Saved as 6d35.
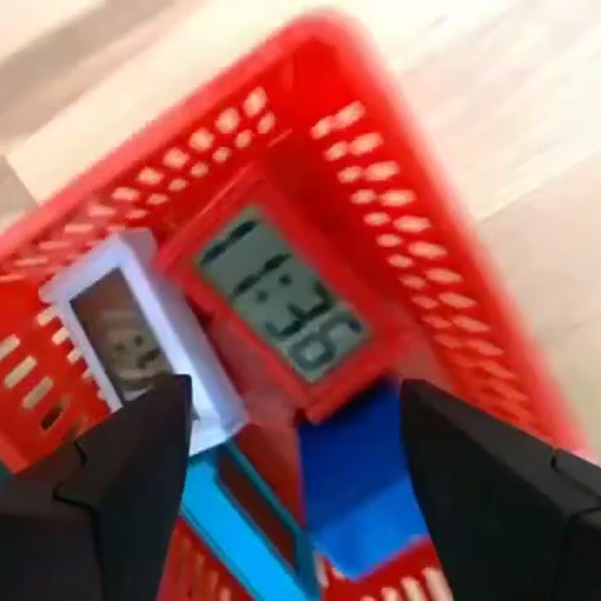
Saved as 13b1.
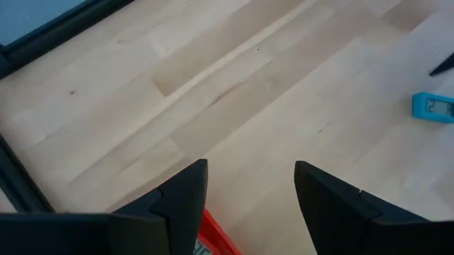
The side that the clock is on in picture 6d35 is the left.
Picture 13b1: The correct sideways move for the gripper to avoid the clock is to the left.
